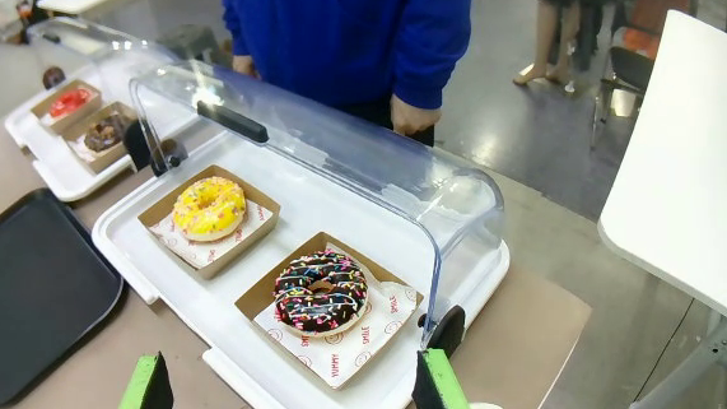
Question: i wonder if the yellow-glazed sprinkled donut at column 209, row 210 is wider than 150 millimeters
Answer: No.

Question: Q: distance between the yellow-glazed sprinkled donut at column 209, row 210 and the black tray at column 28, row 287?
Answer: It comes to 285 millimeters.

